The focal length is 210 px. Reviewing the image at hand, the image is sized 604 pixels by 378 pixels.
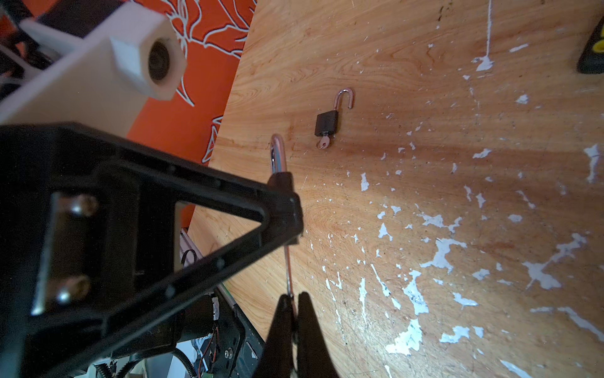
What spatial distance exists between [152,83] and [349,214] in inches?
8.22

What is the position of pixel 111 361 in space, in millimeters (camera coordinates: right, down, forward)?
(-221, 202, 255)

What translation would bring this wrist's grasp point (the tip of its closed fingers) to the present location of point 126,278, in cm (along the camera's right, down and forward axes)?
(-5.3, -2.2, -2.7)

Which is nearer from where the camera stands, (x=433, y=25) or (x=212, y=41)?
(x=433, y=25)

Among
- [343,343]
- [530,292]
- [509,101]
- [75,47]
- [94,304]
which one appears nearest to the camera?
[94,304]

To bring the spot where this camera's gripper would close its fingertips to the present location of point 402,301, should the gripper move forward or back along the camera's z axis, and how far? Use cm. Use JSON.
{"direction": "forward", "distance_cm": 9.3}

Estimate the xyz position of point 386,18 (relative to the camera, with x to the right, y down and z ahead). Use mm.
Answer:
(118, -196, 270)

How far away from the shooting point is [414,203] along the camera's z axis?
0.198m

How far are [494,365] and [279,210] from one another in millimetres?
184

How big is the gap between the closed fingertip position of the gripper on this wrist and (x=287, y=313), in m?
0.016

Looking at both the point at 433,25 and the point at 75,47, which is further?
the point at 433,25

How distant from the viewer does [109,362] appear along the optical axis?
25.4 centimetres

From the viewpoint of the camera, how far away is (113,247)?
66 millimetres

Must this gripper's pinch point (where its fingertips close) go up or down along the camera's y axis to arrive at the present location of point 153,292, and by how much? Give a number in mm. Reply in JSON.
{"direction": "up", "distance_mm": 21}

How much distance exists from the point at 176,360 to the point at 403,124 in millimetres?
606

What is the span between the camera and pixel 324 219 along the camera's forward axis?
0.876 ft

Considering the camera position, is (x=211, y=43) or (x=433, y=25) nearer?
(x=433, y=25)

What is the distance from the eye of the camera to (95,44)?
0.090m

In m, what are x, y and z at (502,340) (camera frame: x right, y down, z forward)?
(0.138, 0.099, 0.141)

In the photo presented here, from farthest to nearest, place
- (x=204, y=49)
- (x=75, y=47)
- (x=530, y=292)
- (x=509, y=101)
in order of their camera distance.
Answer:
1. (x=204, y=49)
2. (x=509, y=101)
3. (x=530, y=292)
4. (x=75, y=47)

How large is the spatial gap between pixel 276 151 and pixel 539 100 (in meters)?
0.200

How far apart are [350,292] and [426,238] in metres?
0.091

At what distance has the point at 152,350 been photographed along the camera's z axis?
28.6 centimetres

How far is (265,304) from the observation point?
0.305 m

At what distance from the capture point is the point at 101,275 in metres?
0.061

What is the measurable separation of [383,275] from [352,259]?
3.5cm

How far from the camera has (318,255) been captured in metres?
0.261
